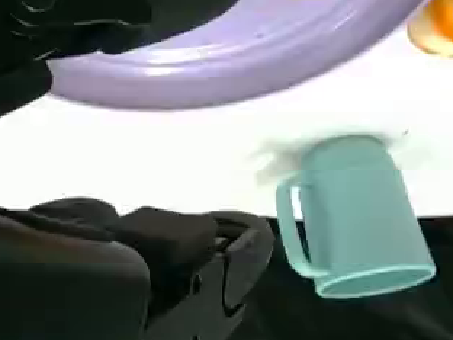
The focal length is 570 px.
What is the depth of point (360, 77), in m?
0.328
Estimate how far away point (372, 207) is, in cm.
37.0
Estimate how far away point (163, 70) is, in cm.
27.8
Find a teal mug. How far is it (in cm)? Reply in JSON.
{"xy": [366, 250], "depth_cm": 35.6}
